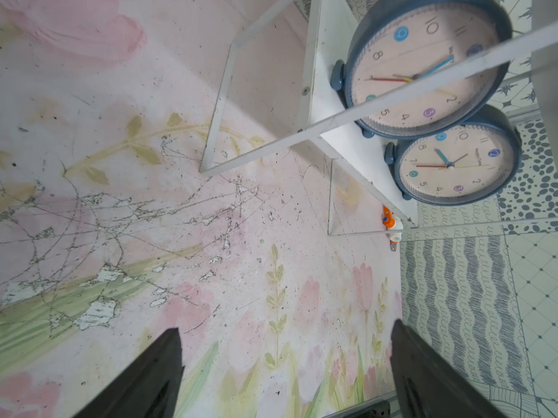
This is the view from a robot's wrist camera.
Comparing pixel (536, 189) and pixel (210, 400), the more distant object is pixel (536, 189).
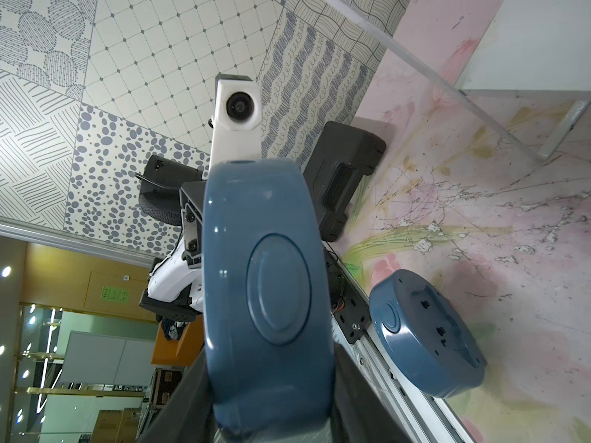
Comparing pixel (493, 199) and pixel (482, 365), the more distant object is pixel (493, 199).
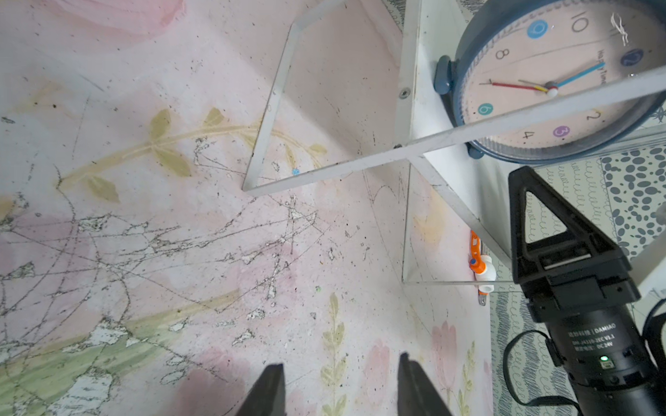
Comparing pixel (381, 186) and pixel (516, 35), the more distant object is pixel (381, 186).
